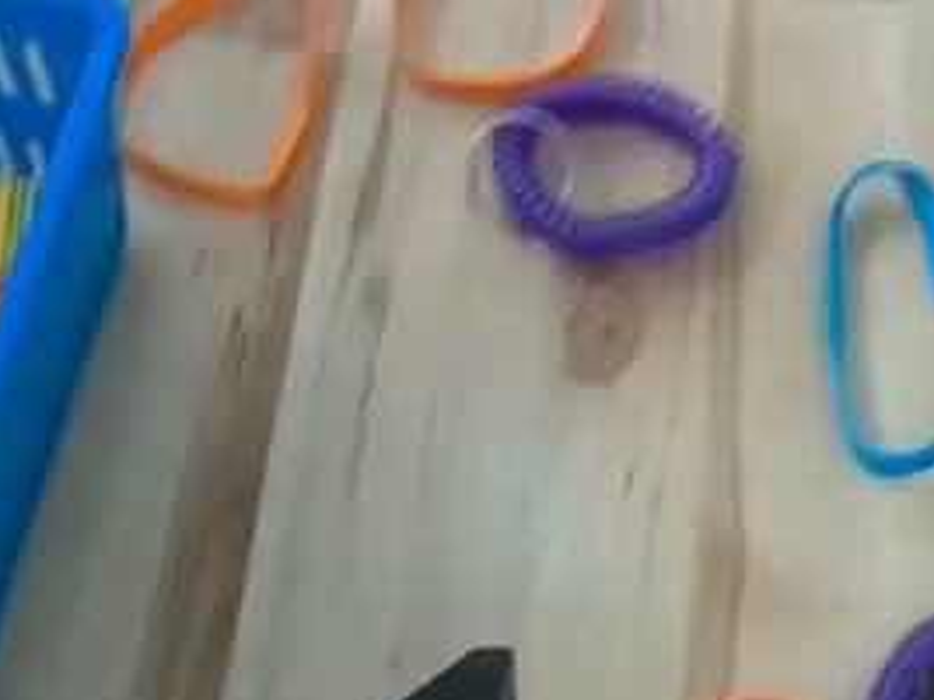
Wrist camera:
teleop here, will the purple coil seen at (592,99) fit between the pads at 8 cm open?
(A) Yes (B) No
A
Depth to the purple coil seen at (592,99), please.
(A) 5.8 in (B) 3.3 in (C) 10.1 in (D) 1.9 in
C
